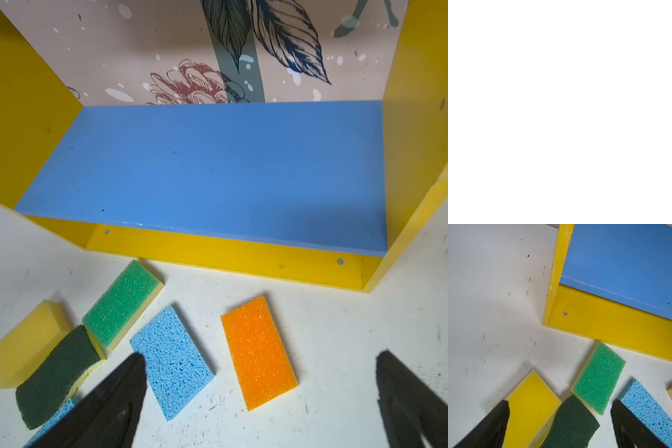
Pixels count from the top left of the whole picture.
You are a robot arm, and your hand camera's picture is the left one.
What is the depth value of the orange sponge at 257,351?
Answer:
33.5 cm
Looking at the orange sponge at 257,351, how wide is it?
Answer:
7.0 cm
